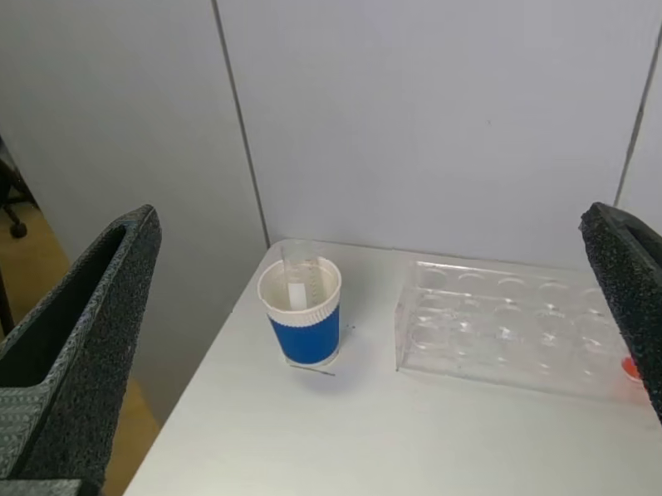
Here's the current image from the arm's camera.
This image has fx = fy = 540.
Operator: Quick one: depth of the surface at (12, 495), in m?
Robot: Roughly 0.061 m from the viewpoint.
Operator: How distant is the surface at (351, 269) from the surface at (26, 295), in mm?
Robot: 1782 mm or so.
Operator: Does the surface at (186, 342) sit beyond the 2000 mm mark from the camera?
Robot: no
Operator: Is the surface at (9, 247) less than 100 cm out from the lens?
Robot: no
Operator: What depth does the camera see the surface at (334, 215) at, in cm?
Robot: About 66.9 cm from the camera.
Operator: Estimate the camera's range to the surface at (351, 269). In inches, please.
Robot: 26.6 in or so.
